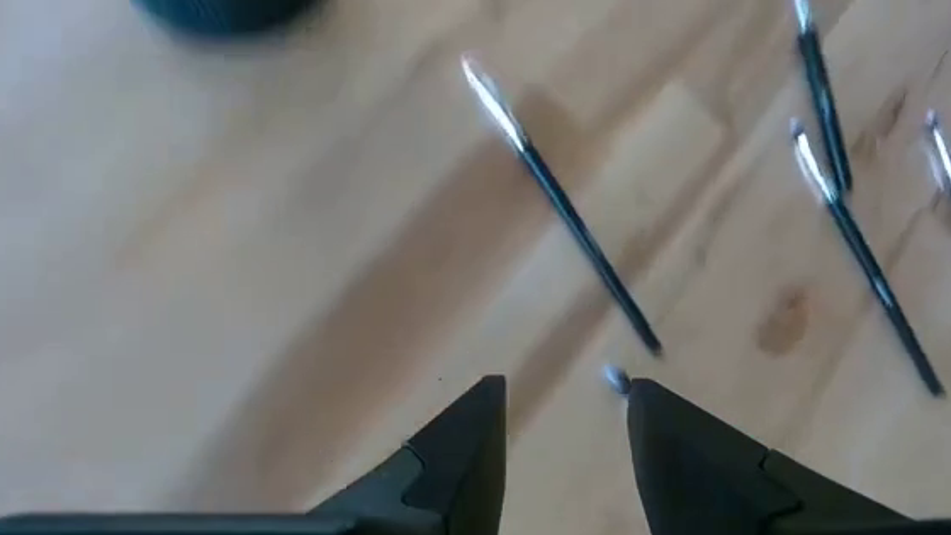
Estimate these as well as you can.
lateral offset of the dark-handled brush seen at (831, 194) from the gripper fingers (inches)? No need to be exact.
right: 5 in
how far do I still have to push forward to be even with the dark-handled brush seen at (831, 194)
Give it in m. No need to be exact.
approximately 0.16 m
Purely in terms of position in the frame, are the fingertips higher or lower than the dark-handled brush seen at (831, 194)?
lower
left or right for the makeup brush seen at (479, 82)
left
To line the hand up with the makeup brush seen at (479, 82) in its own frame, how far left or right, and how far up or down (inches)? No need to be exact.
left: 1 in; up: 3 in
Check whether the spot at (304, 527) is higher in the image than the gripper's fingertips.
no
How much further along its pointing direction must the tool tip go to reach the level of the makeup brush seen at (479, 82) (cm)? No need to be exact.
approximately 15 cm
